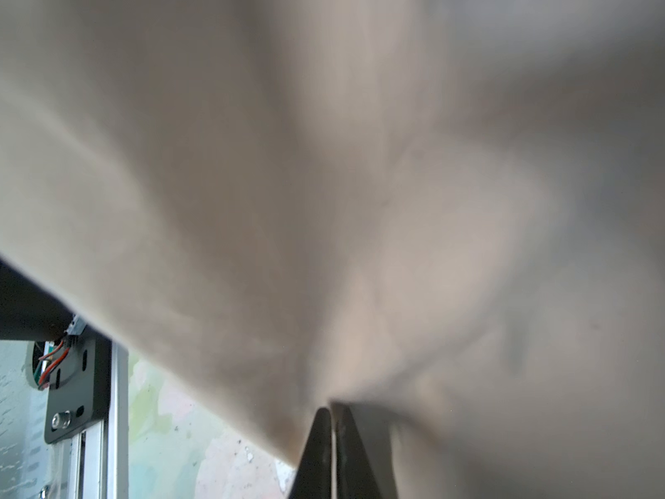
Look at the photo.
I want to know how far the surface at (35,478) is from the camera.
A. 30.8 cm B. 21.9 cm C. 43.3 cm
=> B.
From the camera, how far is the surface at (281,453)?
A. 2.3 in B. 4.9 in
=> B.
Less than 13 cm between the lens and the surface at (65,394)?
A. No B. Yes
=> A.
